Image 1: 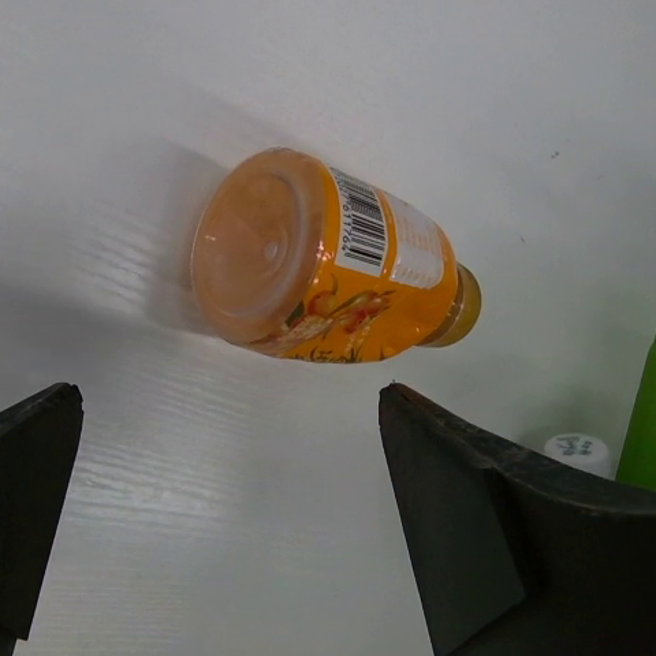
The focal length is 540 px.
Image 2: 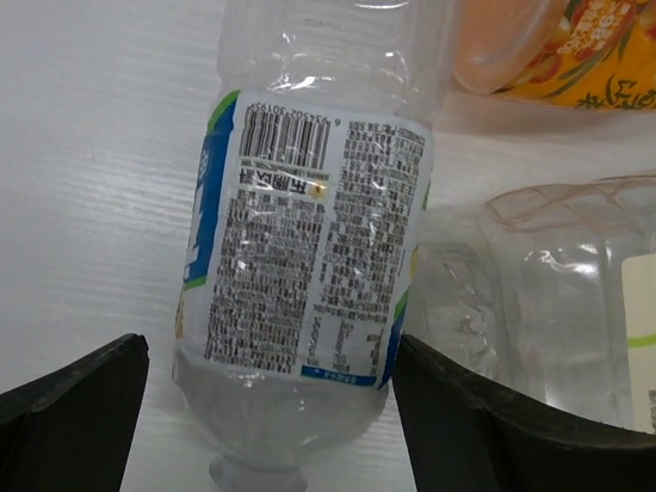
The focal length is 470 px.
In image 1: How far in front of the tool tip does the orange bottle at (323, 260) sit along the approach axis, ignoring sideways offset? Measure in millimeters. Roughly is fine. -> 25 mm
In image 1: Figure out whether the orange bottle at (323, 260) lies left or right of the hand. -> right
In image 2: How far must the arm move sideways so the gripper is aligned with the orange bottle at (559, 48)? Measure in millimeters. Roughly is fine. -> 76 mm to the right
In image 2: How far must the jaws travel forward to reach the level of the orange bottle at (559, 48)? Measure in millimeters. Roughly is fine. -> 42 mm
